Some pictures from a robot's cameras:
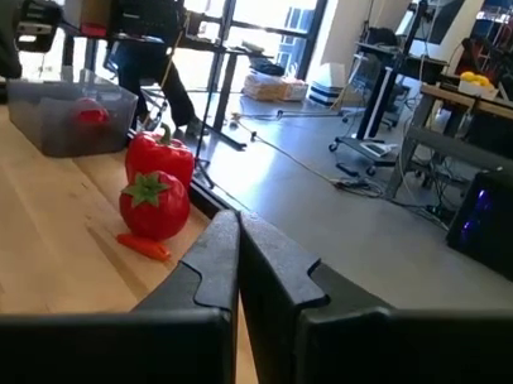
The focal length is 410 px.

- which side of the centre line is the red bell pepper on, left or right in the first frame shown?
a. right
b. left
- b.
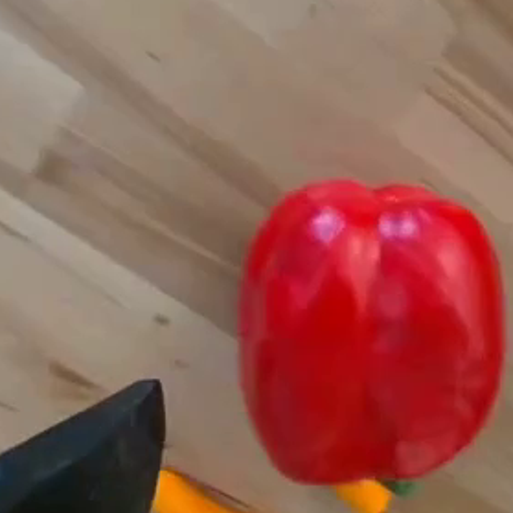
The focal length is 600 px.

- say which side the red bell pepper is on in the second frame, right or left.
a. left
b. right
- b.
